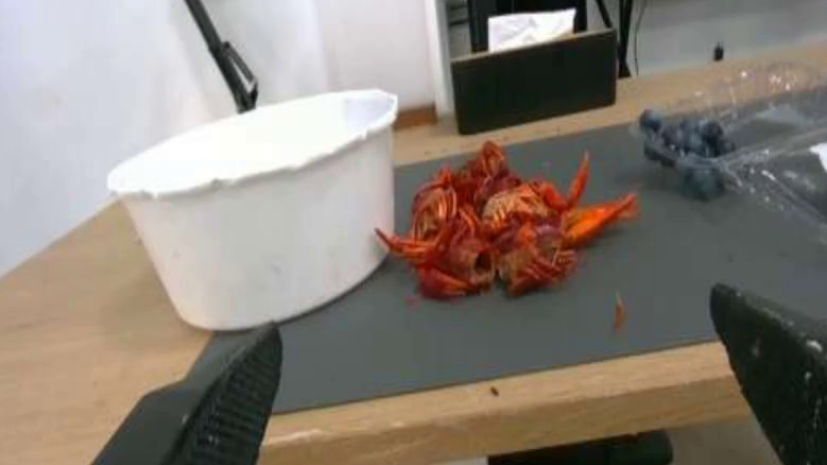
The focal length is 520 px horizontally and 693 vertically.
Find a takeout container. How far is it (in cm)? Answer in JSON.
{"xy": [257, 208], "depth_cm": 33.8}
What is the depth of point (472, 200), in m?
0.466
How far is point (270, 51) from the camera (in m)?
0.845
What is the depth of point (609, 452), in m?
1.253
